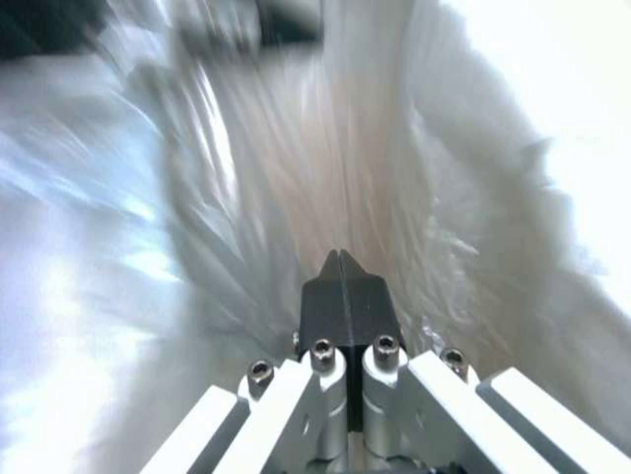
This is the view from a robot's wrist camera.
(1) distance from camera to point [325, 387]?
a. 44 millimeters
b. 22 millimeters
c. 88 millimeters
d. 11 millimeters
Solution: c.
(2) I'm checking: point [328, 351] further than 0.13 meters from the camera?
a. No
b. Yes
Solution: a.
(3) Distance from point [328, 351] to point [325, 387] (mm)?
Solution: 8 millimeters
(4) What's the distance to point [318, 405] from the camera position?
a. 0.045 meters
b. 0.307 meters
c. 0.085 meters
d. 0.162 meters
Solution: c.
